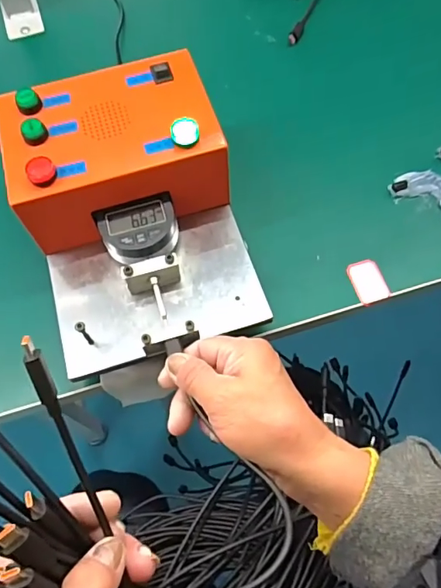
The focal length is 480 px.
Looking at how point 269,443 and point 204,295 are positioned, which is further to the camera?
point 204,295

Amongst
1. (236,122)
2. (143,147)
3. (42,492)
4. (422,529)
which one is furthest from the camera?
(236,122)

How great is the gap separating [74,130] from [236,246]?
14.4 cm

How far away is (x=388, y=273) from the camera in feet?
1.291

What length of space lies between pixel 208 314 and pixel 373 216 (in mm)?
174

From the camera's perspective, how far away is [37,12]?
541 mm

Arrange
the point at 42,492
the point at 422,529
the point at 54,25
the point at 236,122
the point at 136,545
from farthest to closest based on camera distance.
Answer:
1. the point at 54,25
2. the point at 236,122
3. the point at 422,529
4. the point at 136,545
5. the point at 42,492

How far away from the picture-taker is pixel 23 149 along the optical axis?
33.8 cm

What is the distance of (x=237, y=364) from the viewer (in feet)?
0.960

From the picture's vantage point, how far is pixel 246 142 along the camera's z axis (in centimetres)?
44.4

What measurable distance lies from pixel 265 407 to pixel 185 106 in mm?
220

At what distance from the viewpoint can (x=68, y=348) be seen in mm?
343

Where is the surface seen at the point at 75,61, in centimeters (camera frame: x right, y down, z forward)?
(-15.4, -24.7, 51.3)

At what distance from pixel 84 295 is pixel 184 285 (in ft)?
0.246

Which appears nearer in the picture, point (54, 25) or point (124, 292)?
point (124, 292)

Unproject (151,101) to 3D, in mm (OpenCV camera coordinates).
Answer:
(-50, -140, 351)

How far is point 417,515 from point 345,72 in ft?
1.354

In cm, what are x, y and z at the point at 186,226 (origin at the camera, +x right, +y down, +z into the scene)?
(-2.7, -5.4, 38.3)

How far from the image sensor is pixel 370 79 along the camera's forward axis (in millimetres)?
490

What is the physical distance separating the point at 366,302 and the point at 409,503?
0.520 ft

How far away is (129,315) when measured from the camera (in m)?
0.350

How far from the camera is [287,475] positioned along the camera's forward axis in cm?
26.7

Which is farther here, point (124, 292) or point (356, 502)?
point (124, 292)
